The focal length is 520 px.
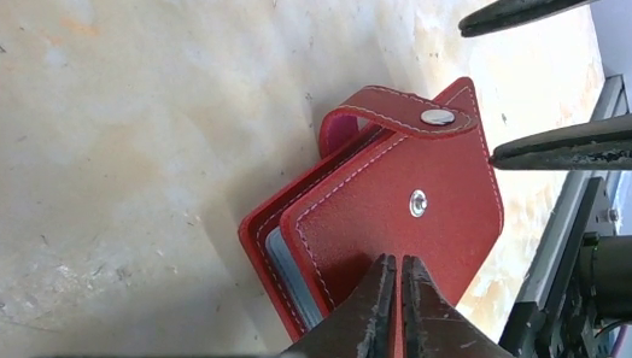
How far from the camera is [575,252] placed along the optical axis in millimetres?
328

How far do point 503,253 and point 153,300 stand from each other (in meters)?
0.197

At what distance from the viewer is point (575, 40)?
1.376 feet

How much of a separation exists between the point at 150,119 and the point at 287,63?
5.0 cm

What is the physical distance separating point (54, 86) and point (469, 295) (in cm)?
18.5

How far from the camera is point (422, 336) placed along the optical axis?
85mm

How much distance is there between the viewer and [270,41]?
0.510ft

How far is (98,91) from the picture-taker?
0.117 m

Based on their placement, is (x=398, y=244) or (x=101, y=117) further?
(x=398, y=244)

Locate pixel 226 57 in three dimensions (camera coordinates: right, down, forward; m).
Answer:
(-0.023, -0.032, 0.143)

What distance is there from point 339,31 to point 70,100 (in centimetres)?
9.4

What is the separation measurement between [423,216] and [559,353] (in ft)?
0.625

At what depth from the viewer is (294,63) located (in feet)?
0.532

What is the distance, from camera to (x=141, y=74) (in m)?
0.125

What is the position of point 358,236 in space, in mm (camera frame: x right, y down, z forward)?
(12, 16, 140)

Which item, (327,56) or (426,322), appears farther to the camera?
(327,56)

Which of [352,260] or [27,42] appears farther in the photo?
[352,260]

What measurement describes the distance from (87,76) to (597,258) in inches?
12.75

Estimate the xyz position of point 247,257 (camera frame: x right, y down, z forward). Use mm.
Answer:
(-17, 21, 141)

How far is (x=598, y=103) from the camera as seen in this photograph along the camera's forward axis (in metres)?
0.493

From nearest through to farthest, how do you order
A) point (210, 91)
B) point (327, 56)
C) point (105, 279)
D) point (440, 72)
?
point (105, 279) < point (210, 91) < point (327, 56) < point (440, 72)

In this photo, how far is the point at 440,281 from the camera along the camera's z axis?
0.168m

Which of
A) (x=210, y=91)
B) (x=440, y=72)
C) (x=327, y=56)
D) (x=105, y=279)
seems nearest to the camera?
(x=105, y=279)
